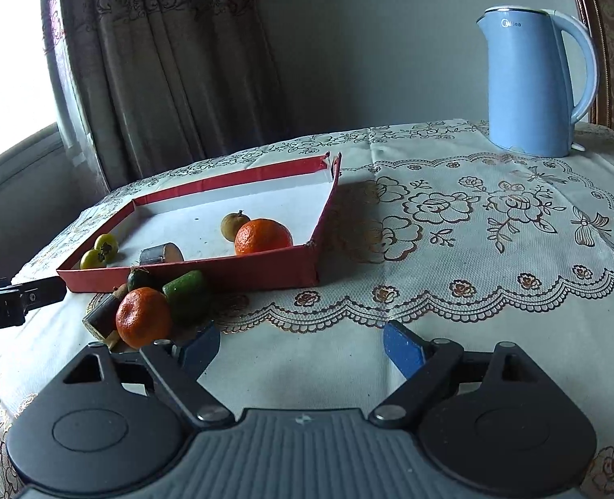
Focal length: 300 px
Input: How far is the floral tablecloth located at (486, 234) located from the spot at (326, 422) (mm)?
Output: Approx. 217 mm.
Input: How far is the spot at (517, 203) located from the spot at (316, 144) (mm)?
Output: Approx. 382 mm.
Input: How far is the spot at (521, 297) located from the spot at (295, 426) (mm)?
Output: Approx. 171 mm.
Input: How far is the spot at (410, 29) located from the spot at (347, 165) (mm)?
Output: Approx. 791 mm.
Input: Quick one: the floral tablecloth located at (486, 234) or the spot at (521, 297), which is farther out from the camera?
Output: The floral tablecloth located at (486, 234).
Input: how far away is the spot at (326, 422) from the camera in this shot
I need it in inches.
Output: Approx. 2.1 in.
